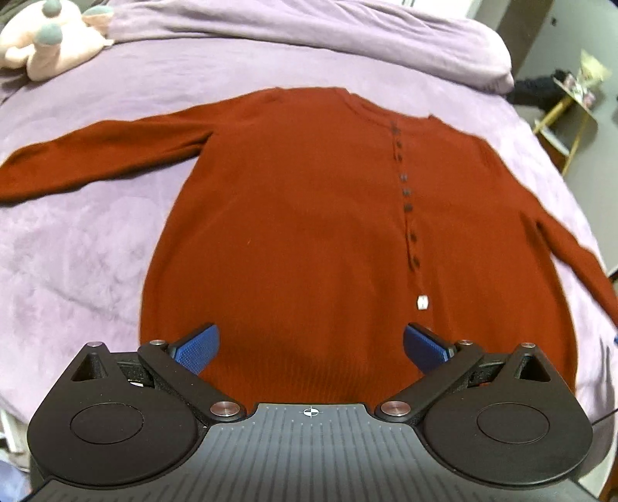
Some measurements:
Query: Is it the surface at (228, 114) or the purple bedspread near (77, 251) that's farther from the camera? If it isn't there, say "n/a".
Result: the surface at (228, 114)
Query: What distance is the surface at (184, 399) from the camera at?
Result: 6.4 centimetres
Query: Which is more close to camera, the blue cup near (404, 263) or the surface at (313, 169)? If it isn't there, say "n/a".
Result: n/a
